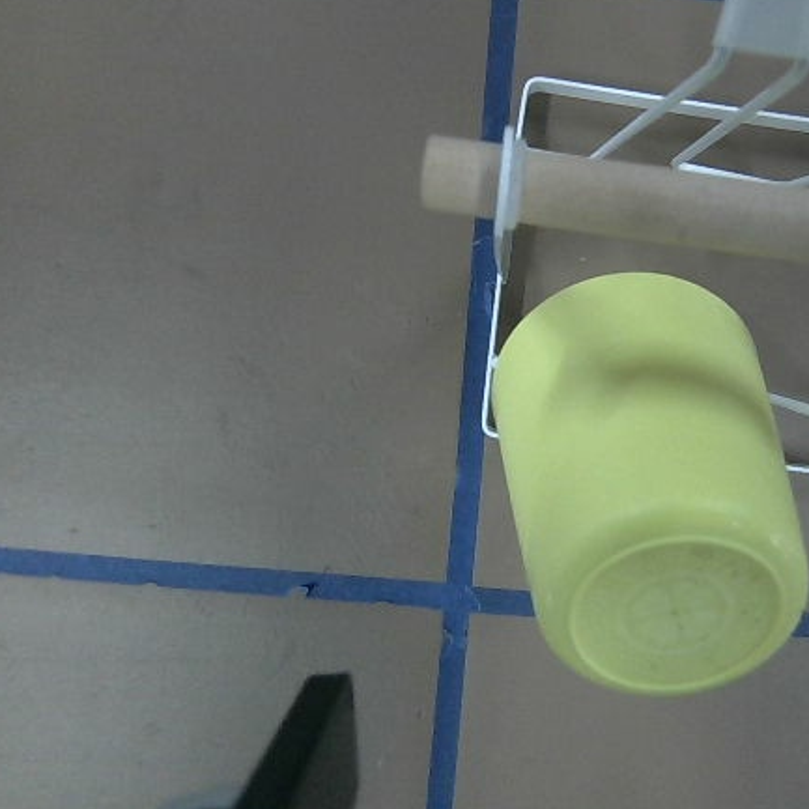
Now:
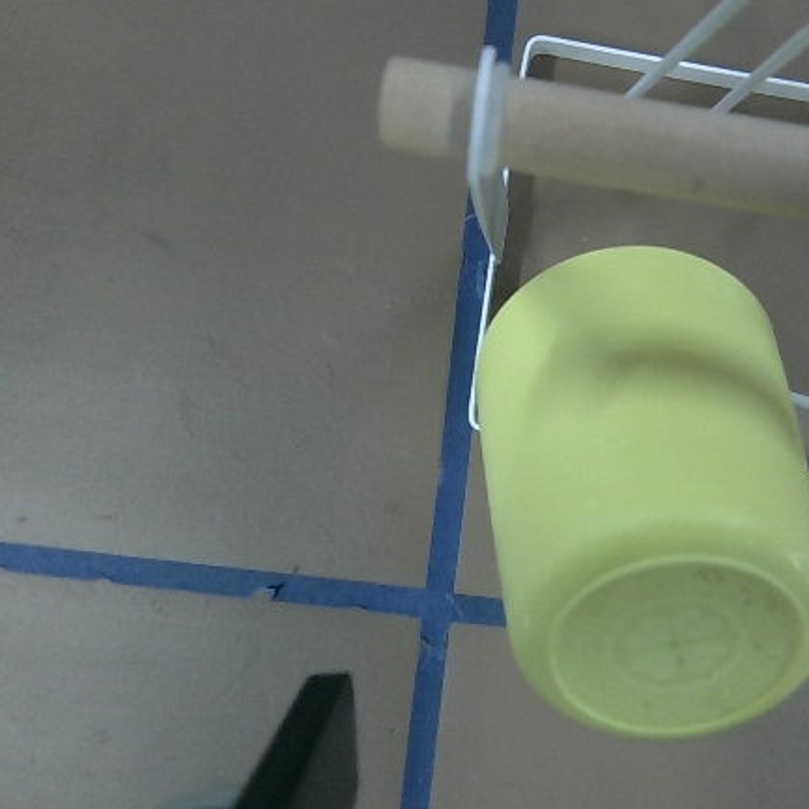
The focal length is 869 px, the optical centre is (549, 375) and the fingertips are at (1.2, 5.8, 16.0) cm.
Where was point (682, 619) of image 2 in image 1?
[680, 591]
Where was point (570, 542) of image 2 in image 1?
[584, 530]
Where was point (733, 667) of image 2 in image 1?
[724, 631]
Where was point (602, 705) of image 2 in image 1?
[615, 667]
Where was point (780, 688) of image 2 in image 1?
[765, 648]
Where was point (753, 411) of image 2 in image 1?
[736, 414]
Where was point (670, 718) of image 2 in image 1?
[673, 676]
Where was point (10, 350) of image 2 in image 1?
[58, 376]
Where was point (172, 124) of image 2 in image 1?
[203, 164]
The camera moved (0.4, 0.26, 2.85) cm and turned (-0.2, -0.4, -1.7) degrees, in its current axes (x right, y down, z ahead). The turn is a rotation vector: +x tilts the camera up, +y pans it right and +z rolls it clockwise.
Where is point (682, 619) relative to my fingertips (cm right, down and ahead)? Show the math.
Same point in image 1: (680, 591)
Lens distortion: small
Corrected for the turn = (680, 591) rotated by (0.2, 0.4, 1.7) degrees = (680, 592)
Parallax in y = 592 − 619 = -27 px
Pixels from centre = 592 − 375 = 217 px
Depth = (focal length × move down − pixels from centre × move ahead) ÷ parallax = (869 × 0.26 − 217 × 2.85) ÷ (-27) = (225.94 − 618.45) ÷ (-27) = -392.51 ÷ (-27) = 14.5 cm
Right of the camera = (x − centre x) × depth ÷ focal length = (682 − 549) × 14.5 ÷ 869 = 2.2 cm
Down from the camera = (y − centre y) × depth ÷ focal length = (619 − 375) × 14.5 ÷ 869 = 4.1 cm
From the fingertips = (right, down, depth) − fingertips = (2.2, 4.1, 14.5) − (1.2, 5.8, 16.0) = (1.0, -1.7, -1.5) cm
Is that point where the fingertips would close? no
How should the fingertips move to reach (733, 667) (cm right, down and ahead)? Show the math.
Same point in image 1: (724, 631)
Lens distortion: small
Corrected for the turn = (724, 631) rotated by (0.2, 0.4, 1.7) degrees = (723, 633)
Parallax in y = 633 − 667 = -34 px
Pixels from centre = 633 − 375 = 258 px
Depth = (focal length × move down − pixels from centre × move ahead) ÷ parallax = (869 × 0.26 − 258 × 2.85) ÷ (-34) = (225.94 − 735.3) ÷ (-34) = -509.36 ÷ (-34) = 15.0 cm
Right of the camera = (x − centre x) × depth ÷ focal length = (733 − 549) × 15.0 ÷ 869 = 3.2 cm
Down from the camera = (y − centre y) × depth ÷ focal length = (667 − 375) × 15.0 ÷ 869 = 5.0 cm
From the fingertips = (right, down, depth) − fingertips = (3.2, 5.0, 15.0) − (1.2, 5.8, 16.0) = (2.0, -0.8, -1.0) cm
Is that point where the fingertips would close? maybe
